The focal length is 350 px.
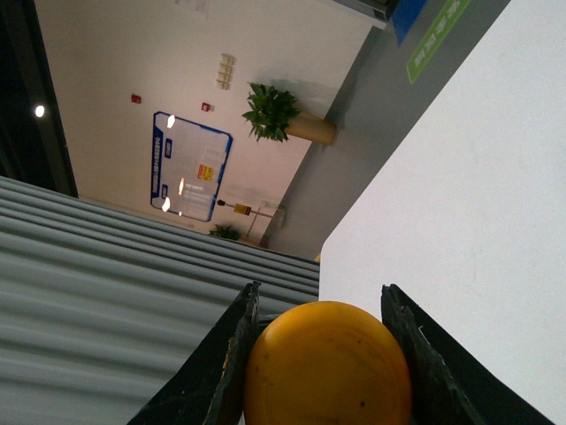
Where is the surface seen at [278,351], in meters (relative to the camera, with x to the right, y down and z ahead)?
(-0.001, 0.029, 0.075)

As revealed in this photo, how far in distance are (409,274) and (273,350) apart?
0.422 m

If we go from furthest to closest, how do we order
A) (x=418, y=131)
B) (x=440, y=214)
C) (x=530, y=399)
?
(x=418, y=131), (x=440, y=214), (x=530, y=399)

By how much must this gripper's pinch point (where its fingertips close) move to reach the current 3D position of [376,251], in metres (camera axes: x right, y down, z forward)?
(0.143, 0.033, 0.471)

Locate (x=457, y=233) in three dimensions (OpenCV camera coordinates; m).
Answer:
(0.194, 0.018, 0.390)

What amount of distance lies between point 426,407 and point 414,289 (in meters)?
0.394

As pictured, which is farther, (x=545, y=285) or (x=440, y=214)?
(x=440, y=214)

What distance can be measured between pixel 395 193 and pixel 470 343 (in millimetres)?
279

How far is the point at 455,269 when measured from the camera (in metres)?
0.377

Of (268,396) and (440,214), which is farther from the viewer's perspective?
(440,214)

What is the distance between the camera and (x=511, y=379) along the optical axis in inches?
10.97

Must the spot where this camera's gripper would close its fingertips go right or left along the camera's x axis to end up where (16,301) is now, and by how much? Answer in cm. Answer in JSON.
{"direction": "left", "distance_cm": 87.9}

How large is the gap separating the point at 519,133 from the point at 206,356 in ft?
1.247

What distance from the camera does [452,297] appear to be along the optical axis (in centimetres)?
37.0

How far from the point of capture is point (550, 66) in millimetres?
323

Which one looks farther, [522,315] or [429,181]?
[429,181]

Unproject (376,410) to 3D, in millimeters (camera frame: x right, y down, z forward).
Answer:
(19, 40, 72)

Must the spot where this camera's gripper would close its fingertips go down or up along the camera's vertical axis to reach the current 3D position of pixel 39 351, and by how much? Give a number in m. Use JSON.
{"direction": "down", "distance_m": 0.405}

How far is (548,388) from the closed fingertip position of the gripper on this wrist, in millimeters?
256

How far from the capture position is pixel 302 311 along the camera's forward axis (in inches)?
3.19

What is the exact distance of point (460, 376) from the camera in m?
0.066

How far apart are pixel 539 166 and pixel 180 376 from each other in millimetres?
351

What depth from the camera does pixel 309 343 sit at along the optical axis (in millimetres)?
76

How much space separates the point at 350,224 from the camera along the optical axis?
71.6 centimetres

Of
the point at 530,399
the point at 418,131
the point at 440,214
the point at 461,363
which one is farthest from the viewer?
the point at 418,131

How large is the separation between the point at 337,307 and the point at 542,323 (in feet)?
0.885

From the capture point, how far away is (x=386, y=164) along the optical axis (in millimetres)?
621
